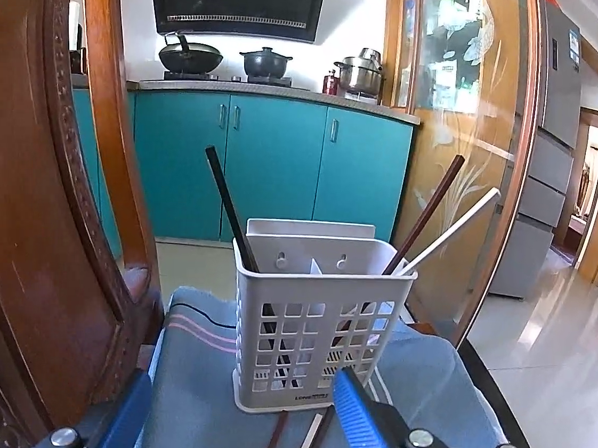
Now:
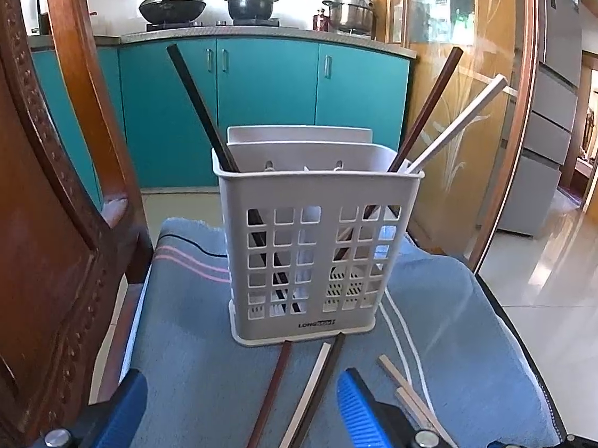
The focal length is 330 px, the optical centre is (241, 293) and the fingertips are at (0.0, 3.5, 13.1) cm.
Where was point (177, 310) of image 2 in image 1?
[188, 377]
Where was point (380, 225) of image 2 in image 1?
[375, 318]
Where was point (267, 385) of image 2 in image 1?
out of view
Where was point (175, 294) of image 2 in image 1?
[187, 363]
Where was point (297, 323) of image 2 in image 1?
[294, 396]
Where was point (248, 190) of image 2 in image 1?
[266, 288]
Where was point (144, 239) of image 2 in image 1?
[158, 306]
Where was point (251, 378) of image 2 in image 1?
[252, 441]
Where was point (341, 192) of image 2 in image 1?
[344, 291]
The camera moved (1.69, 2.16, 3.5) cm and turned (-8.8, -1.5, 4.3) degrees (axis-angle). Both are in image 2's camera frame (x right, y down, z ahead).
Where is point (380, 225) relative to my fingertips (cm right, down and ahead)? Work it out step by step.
Match in image 1: (375, 318)
Lens distortion: too large to triangulate
Estimated depth: about 21.7 cm
Right of the camera: about 9.9 cm
Down from the camera: about -4.8 cm
Offset = (right, down, depth) - fingertips = (9.9, -4.8, 21.7) - (0.0, 3.5, 13.1) = (9.9, -8.3, 8.6) cm
Would closing now pinch that exact spot? no
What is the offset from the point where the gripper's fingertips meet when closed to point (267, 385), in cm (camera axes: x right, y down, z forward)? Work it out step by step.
Match in image 1: out of view, so can't triangulate
Estimated depth: about 24.6 cm
Right of the camera: about 2.0 cm
Down from the camera: about 7.1 cm
Offset = (right, down, depth) - fingertips = (2.0, 7.1, 24.6) - (0.0, 3.5, 13.1) = (2.0, 3.6, 11.5) cm
Would closing now pinch that exact spot? no
